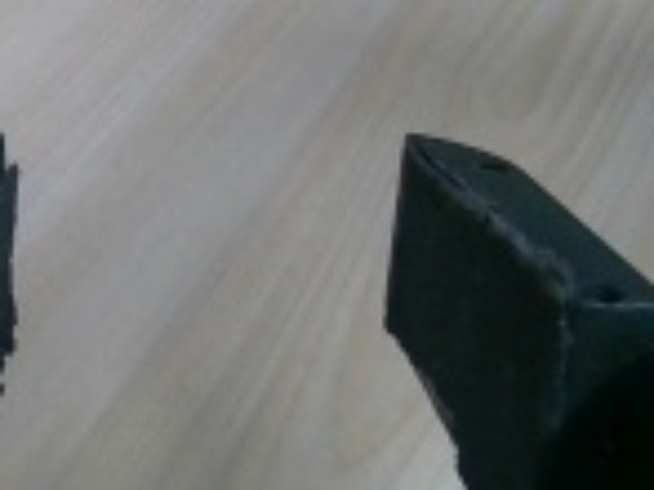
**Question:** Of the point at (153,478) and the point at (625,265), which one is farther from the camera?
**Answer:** point at (153,478)

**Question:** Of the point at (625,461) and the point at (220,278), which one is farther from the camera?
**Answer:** point at (220,278)

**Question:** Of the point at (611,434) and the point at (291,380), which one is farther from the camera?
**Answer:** point at (291,380)

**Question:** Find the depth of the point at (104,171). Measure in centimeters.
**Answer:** 19.3

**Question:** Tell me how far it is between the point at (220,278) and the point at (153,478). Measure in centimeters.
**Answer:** 4.1

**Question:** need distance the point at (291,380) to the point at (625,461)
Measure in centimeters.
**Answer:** 10.2

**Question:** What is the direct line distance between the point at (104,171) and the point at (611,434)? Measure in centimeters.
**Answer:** 13.4

